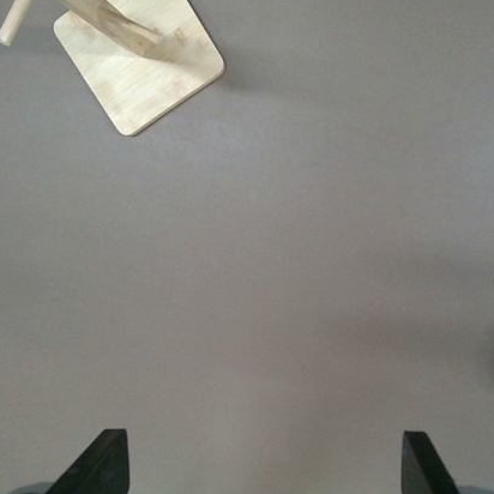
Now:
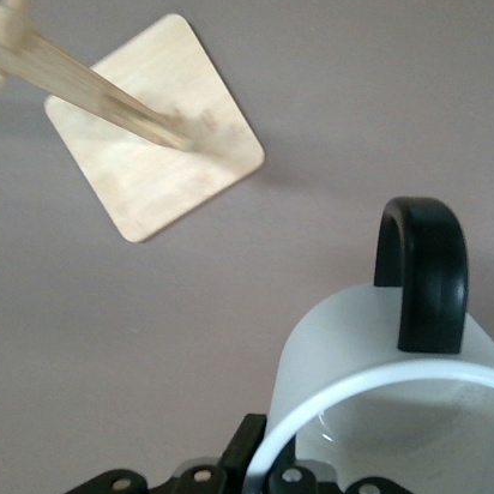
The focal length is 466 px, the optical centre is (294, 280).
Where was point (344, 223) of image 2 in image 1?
[287, 118]
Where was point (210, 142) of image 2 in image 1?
[182, 54]
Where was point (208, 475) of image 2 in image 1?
on the gripper
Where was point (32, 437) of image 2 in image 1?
[54, 292]
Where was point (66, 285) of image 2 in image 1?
[76, 172]
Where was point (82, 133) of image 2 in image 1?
[83, 49]
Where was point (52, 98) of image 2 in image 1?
[60, 20]
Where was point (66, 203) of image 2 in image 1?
[73, 106]
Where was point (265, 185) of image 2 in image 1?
[226, 90]
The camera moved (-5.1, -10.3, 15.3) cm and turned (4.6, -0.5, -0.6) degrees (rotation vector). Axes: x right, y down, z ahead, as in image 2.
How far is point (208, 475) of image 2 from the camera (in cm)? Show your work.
Match in image 1: it moves with the camera, so can't triangulate
Depth by eye ~ 11.8 cm
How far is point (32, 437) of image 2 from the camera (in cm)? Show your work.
Match in image 1: (54, 292)
Lens distortion: small
With the camera's turn undone = (54, 292) rotated by (-4.6, 0.5, 0.6) degrees = (58, 327)
Disparity in y = 327 - 437 = -110 px
Pixels from centre = 327 - 280 = 47 px
Depth = (focal length * move down - pixels from centre * move ahead) / disparity = (466 * (-10.3) - 47 * 15.3) / (-110) = (-4799.8 - 719.1) / (-110) = -5518.9 / (-110) = 50.2 cm
